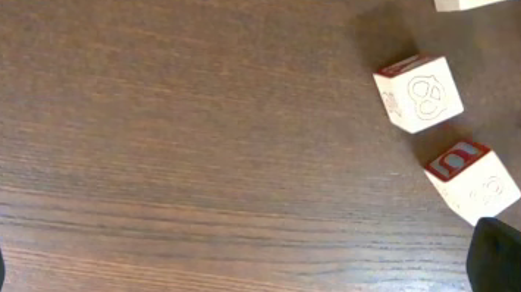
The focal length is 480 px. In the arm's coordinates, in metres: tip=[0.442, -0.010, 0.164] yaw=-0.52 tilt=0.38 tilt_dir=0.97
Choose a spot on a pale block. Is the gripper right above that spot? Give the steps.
Pale block: at (416, 82)
Going straight down, the gripper lands at: (227, 116)
Error right in the picture ≈ 0.093 m
Error up in the picture ≈ 0.022 m
Picture right, in the arm's axes = (cos(yaw), sin(yaw)) = (cos(-0.52), sin(-0.52)) = (0.868, -0.497)
Picture up, in the arm's axes = (-sin(yaw), cos(yaw)) = (0.497, 0.868)
Move = error right × picture right + error up × picture up = 0.093 × (0.868, -0.497) + 0.022 × (0.497, 0.868) = (0.092, -0.027) m
Goal = tip + move = (0.442, -0.010) + (0.092, -0.027) = (0.534, -0.037) m
Length of the move = √(0.092² + (-0.027)²) = 0.096 m
Lined up (within 0.02 m)? 0.096 ≥ 0.02, so no
